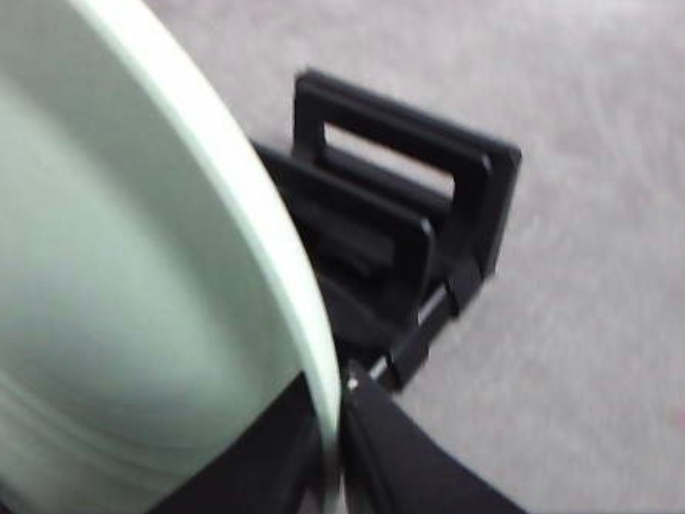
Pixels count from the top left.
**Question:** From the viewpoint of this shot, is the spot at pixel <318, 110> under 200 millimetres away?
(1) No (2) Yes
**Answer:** (1) No

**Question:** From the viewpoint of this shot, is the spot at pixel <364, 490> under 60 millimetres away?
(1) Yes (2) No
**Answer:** (2) No

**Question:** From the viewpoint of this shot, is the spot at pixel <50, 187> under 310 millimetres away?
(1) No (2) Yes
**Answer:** (2) Yes

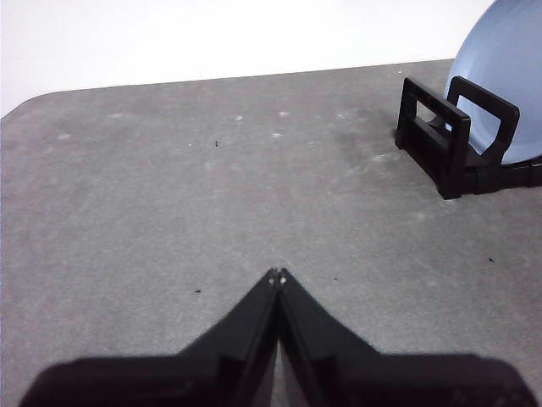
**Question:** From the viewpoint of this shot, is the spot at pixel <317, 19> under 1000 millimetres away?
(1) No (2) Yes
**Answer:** (2) Yes

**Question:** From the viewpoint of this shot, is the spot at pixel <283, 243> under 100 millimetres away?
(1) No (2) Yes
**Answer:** (1) No

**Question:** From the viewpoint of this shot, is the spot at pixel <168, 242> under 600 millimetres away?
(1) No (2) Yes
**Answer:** (2) Yes

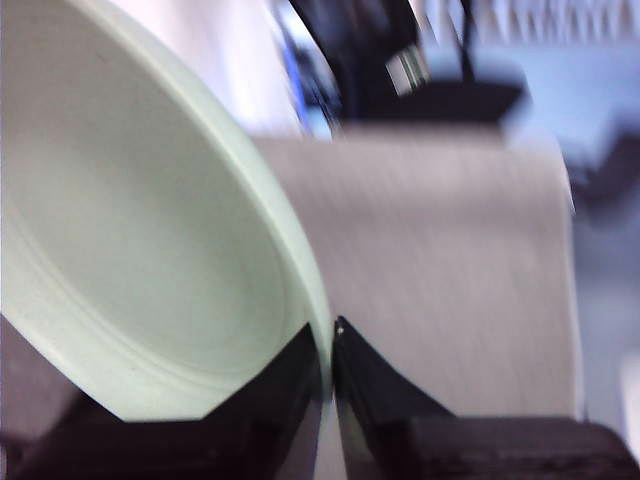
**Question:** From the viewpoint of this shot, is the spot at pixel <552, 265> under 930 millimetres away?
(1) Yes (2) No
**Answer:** (1) Yes

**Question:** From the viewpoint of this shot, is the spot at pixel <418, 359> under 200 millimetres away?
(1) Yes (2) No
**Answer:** (2) No

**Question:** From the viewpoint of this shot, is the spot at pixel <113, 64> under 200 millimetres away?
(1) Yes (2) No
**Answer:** (1) Yes

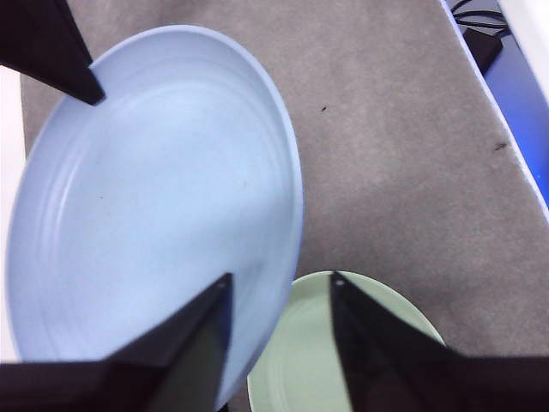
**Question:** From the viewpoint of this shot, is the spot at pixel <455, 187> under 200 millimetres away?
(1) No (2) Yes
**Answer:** (1) No

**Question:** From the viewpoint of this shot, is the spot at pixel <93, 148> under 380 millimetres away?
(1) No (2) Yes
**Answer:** (2) Yes

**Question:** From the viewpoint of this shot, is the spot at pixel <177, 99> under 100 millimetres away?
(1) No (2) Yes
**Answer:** (1) No

